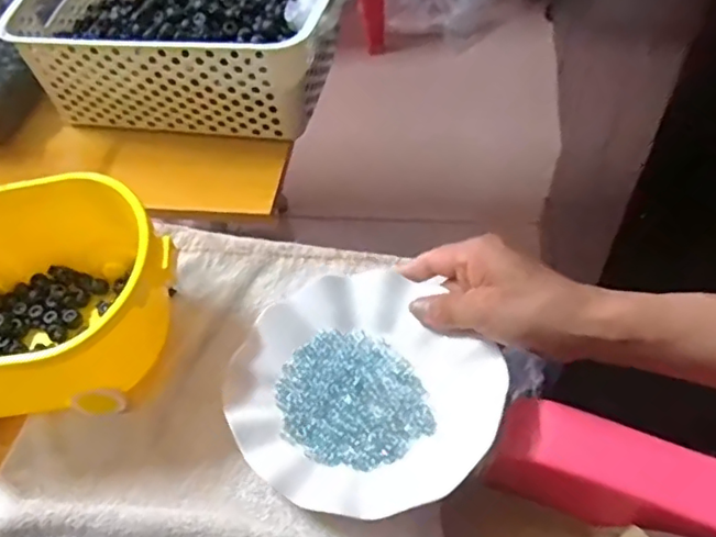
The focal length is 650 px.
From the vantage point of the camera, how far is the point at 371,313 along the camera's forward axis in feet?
1.62

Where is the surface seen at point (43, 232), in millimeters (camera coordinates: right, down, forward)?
(-256, -30, 512)

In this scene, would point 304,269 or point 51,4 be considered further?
point 51,4

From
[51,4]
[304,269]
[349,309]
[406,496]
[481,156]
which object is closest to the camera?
[406,496]

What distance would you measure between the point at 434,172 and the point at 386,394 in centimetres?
125.6

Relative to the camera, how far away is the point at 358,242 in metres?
1.28

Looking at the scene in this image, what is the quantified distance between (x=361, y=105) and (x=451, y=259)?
120.1 centimetres

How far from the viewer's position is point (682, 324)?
420 millimetres

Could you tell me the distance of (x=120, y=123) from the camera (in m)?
0.67

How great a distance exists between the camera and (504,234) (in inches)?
68.48

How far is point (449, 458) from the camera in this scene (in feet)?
1.36

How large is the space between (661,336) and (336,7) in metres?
0.40

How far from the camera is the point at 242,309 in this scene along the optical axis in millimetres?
528

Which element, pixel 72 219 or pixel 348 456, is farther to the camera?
pixel 72 219

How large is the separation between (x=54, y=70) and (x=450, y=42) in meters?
1.09

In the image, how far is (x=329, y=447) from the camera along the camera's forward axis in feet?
1.42

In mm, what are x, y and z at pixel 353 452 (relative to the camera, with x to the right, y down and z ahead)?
(-3, 125, 431)

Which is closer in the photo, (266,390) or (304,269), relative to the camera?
(266,390)

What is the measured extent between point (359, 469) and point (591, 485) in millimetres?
154

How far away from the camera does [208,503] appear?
416 mm

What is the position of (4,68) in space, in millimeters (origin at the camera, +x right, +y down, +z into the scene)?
(-364, -205, 663)

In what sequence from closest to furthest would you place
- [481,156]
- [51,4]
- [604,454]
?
[604,454] < [51,4] < [481,156]

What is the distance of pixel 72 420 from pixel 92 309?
0.10 m
